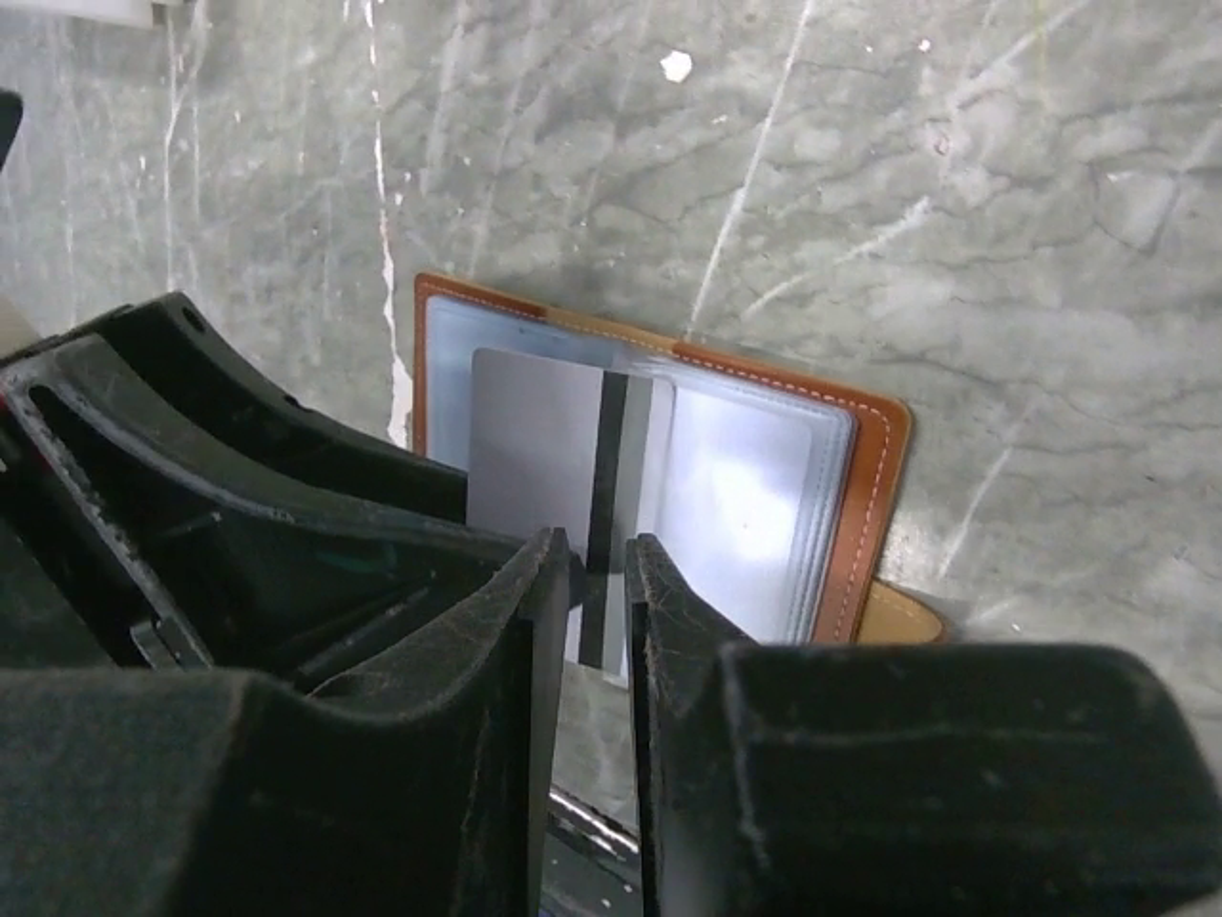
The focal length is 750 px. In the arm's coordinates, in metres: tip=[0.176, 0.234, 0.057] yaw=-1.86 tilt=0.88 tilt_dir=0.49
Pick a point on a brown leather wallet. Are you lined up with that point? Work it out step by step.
Brown leather wallet: pixel (860, 606)
Where the gripper would land if lowered straight down: (731, 481)
Offset right in the picture ≈ 0.034 m
Offset up in the picture ≈ -0.022 m
Picture right, in the arm's axes = (cos(yaw), sin(yaw)) = (cos(-1.86), sin(-1.86)) = (-0.285, -0.958)
Picture up, in the arm's axes = (-sin(yaw), cos(yaw)) = (0.958, -0.285)
Move = offset right × picture right + offset up × picture up = 0.034 × (-0.285, -0.958) + (-0.022) × (0.958, -0.285) = (-0.031, -0.026) m
New position = tip + move = (0.176, 0.234) + (-0.031, -0.026) = (0.145, 0.208) m
Distance to move = √((-0.031)² + (-0.026)²) = 0.040 m
Lined up (within 0.02 m)? 0.040 ≥ 0.02, so no
